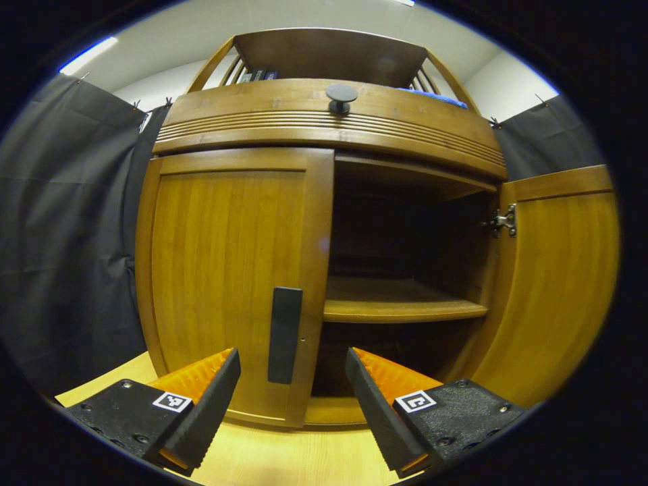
Distance (the surface at (140, 150), the flat black vertical handle at (284, 335)) ... 1.201 m
the brown wooden double-door shoe cabinet at (331, 128) camera distance ... 0.250 m
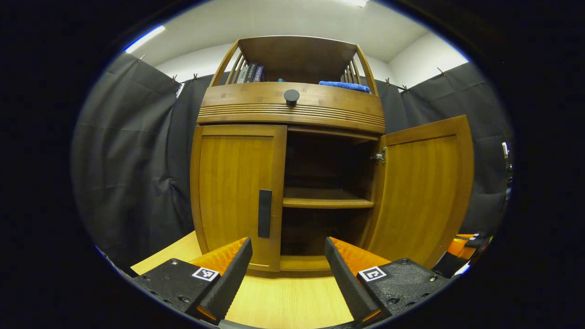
Distance (the round black knob at (291, 96), the blue cloth at (344, 85)) ... 0.216 m
the round black knob at (291, 96) camera distance ... 0.345 m
